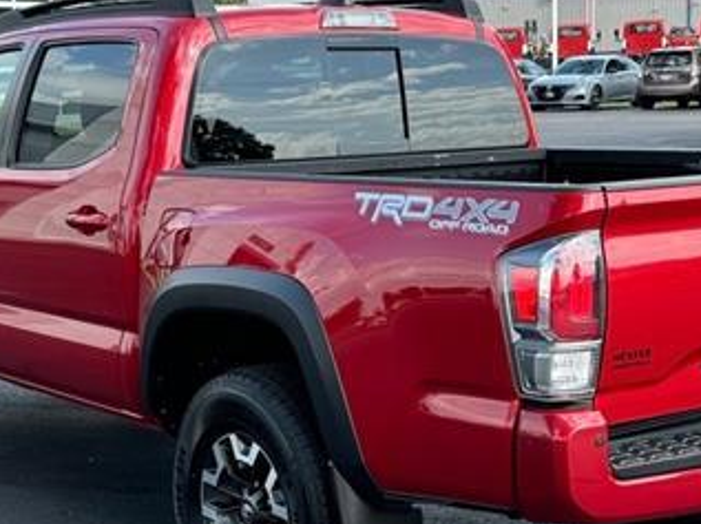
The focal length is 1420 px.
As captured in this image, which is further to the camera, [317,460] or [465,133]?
[465,133]

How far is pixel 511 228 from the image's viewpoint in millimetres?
3410

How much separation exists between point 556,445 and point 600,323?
1.01 feet

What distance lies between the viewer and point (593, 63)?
3843 cm

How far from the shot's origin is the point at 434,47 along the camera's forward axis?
538 cm

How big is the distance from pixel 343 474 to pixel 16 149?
2.18 metres

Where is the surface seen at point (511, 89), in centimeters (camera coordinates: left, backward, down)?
(-64, -564, -68)

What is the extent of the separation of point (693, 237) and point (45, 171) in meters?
2.54

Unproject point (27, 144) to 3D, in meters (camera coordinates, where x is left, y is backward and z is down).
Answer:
(1.20, -5.34, -0.44)

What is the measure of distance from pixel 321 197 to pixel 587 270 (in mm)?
905

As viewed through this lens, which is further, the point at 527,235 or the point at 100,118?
the point at 100,118

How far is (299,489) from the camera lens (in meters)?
4.01

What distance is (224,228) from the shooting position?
4.24 m

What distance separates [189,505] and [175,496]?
2.9 inches

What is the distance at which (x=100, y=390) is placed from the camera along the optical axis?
491 centimetres

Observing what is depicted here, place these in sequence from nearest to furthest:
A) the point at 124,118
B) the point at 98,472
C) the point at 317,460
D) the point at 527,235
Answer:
1. the point at 527,235
2. the point at 317,460
3. the point at 124,118
4. the point at 98,472

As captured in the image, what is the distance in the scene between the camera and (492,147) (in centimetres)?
556

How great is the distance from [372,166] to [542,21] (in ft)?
239

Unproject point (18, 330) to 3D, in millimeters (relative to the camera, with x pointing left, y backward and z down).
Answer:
(1231, -5289, 255)

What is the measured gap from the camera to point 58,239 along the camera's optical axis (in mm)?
5019

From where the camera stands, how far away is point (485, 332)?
346 cm

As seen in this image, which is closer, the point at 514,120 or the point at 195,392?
the point at 195,392

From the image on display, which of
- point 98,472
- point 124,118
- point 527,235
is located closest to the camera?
point 527,235
